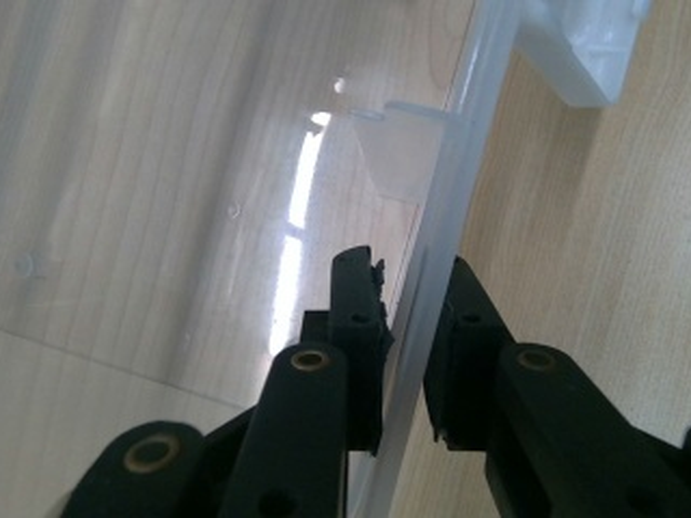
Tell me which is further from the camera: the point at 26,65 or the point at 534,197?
the point at 26,65

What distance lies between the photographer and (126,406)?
0.595ft

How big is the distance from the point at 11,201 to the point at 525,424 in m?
0.211

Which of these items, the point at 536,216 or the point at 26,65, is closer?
the point at 536,216

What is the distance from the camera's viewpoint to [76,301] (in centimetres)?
18.5

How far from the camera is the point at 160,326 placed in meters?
0.181

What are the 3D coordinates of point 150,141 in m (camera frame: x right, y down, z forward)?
(-0.078, -0.047, 0.184)

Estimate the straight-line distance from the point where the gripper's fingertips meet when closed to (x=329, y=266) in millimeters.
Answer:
65

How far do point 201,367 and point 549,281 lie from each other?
0.133m

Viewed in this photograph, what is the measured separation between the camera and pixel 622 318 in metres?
0.165

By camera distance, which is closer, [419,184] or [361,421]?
[361,421]

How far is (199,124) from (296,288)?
7.5 cm

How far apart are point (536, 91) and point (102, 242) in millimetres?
176

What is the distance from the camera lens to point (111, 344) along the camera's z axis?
18.3 cm

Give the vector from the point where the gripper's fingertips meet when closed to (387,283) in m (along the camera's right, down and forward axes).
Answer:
(0.005, 0.003, 0.060)

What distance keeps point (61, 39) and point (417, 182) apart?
0.157m

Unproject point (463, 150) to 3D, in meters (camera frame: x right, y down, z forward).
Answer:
(0.020, -0.019, 0.081)

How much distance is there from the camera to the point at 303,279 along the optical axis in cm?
17.6

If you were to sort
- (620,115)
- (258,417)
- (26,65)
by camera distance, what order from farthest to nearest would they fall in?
(26,65)
(620,115)
(258,417)

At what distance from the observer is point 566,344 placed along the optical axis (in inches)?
6.55

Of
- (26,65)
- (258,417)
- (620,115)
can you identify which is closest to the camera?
(258,417)

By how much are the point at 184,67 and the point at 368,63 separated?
7.3 cm

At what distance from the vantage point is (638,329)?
0.164m

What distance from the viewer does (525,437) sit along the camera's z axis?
2.39 inches

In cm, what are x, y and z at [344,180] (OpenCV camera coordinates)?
(0.0, -3.0, 17.6)

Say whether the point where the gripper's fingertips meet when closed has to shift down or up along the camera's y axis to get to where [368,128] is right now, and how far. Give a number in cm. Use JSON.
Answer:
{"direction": "up", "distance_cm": 5.5}

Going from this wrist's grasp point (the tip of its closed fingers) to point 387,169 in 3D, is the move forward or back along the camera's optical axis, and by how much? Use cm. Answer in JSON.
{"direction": "forward", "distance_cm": 6.1}
